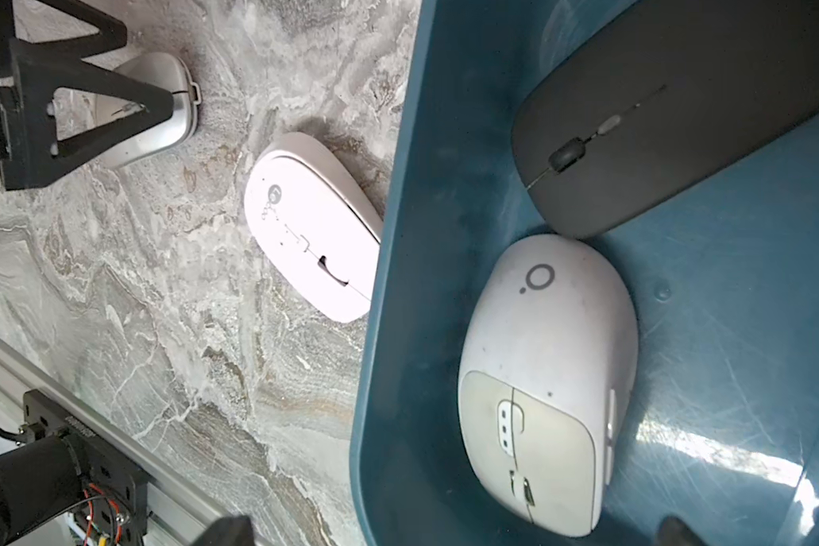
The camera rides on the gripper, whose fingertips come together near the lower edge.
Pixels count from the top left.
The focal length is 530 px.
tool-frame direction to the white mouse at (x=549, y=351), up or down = down
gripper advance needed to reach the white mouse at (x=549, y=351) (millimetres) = 89
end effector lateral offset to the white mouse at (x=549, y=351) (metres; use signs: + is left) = -0.033
